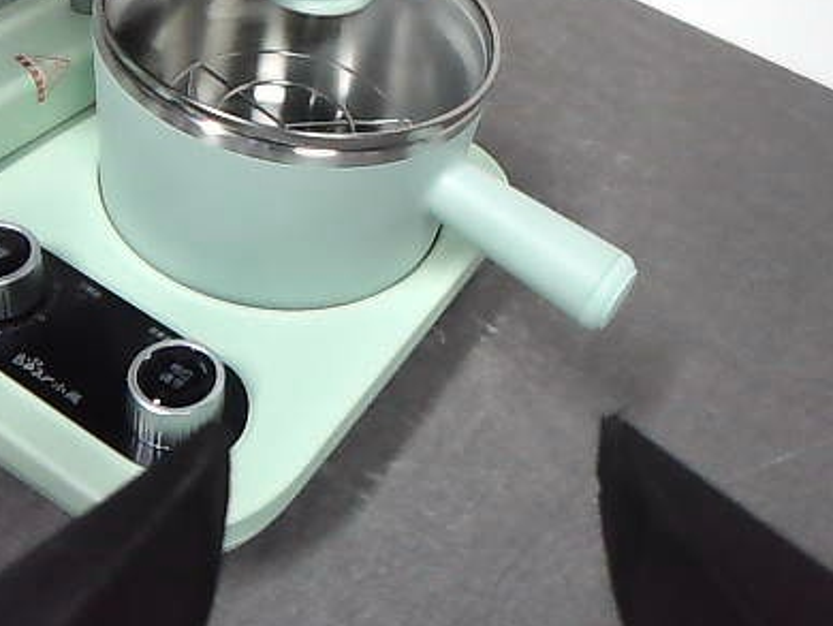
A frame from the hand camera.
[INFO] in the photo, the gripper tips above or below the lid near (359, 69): below
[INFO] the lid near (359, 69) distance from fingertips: 0.314 meters
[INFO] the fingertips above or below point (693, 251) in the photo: below
